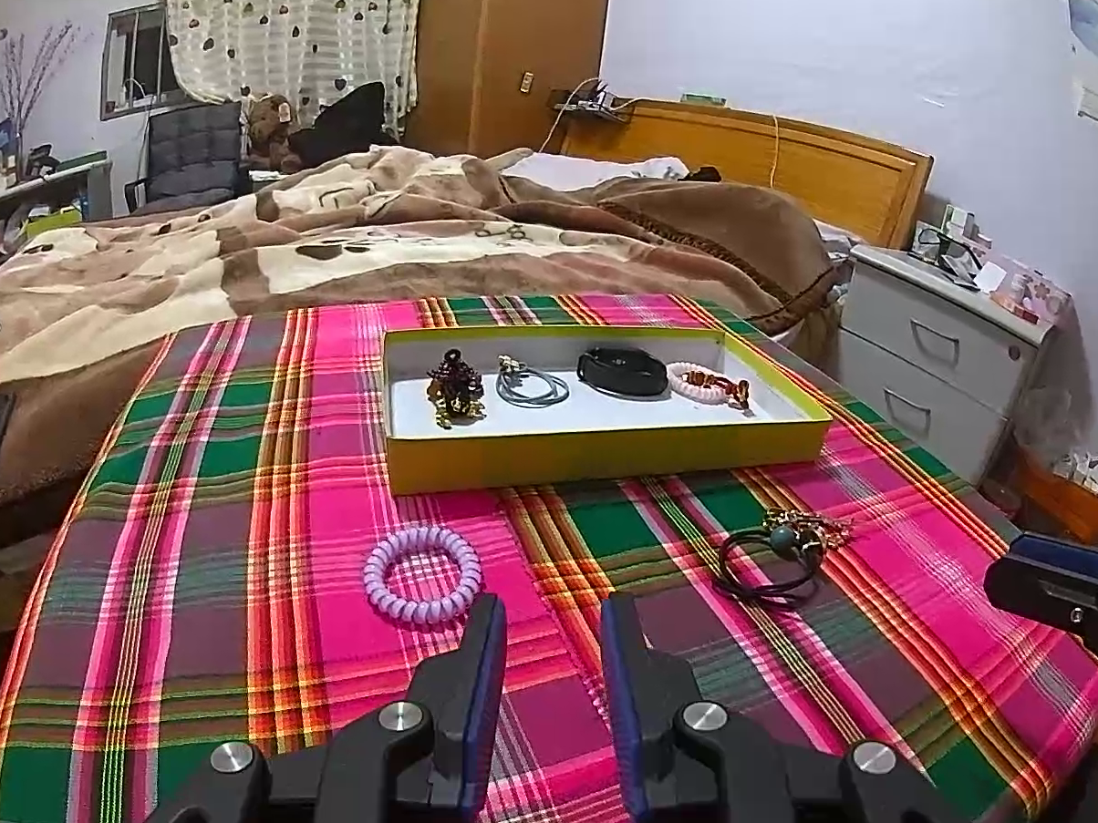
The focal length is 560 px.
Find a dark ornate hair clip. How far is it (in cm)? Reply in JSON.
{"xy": [456, 392], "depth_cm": 36.1}
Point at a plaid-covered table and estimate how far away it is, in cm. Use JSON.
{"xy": [219, 556], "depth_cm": 22.5}
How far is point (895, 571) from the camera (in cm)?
27.0
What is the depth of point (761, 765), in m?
0.07
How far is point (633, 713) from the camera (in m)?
0.08
